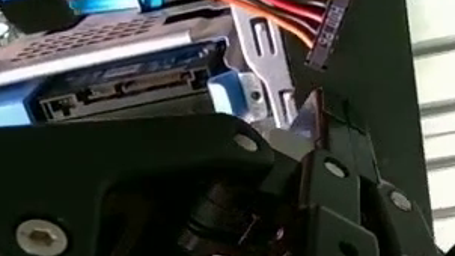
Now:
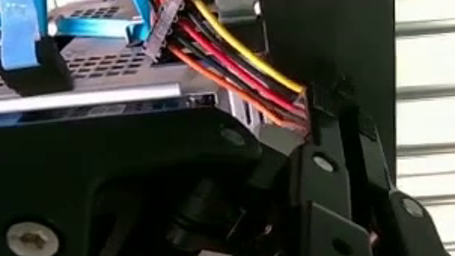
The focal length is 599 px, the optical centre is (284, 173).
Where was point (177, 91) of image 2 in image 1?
[187, 38]
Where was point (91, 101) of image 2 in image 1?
[104, 59]
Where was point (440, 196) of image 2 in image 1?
out of view
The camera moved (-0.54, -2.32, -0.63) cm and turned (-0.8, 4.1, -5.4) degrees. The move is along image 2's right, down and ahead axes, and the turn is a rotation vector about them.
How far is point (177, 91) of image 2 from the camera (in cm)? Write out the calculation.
Same point in image 1: (187, 38)
Lens distortion: small
Corrected for the turn = (187, 38) rotated by (0.8, -4.1, 5.4) degrees = (156, 17)
Disparity in y = 17 − 91 = -74 px
Pixels from centre = 17 − 173 = -156 px
Depth = (focal length × move down − pixels from centre × move ahead) / disparity = (599 × (-2.32) − (-156) × (-0.63)) / (-74) = (-1389.68 − 98.28) / (-74) = -1487.96 / (-74) = 20.1 cm
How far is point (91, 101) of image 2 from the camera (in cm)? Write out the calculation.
Same point in image 1: (104, 59)
Lens distortion: small
Corrected for the turn = (104, 59) rotated by (0.8, -4.1, 5.4) degrees = (68, 29)
Disparity in y = 29 − 101 = -72 px
Pixels from centre = 29 − 173 = -144 px
Depth = (focal length × move down − pixels from centre × move ahead) / disparity = (599 × (-2.32) − (-144) × (-0.63)) / (-72) = (-1389.68 − 90.72) / (-72) = -1480.4 / (-72) = 20.6 cm
